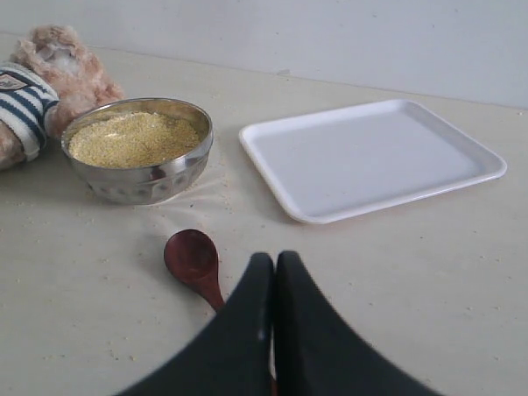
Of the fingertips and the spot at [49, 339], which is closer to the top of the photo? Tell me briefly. The fingertips are nearer the top of the photo than the spot at [49, 339].
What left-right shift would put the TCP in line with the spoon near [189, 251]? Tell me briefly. 71 millimeters left, roughly.
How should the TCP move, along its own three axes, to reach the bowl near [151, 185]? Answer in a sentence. Go 107 millimeters left, 73 millimeters down and 245 millimeters forward.
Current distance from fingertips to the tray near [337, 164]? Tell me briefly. About 372 millimeters.
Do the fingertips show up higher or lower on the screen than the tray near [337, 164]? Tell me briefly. In the picture, the fingertips appear lower than the tray near [337, 164].
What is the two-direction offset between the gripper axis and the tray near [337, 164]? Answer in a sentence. To line the gripper up with the tray near [337, 164] in its own frame, it should move 71 millimeters right and 94 millimeters down.
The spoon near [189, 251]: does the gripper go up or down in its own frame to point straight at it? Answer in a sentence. The gripper should go down.
